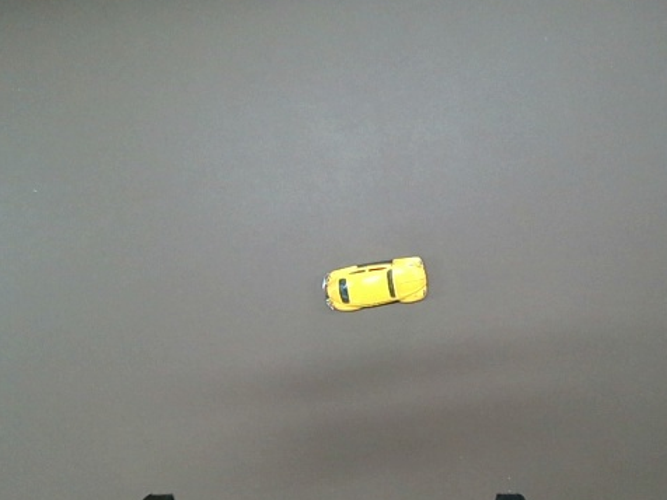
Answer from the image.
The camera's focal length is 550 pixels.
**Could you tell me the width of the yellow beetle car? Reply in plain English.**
Approximately 4.8 centimeters.

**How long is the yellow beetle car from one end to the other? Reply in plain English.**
My estimate is 11.0 centimeters.

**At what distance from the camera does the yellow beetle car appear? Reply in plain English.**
56.5 centimeters from the camera.

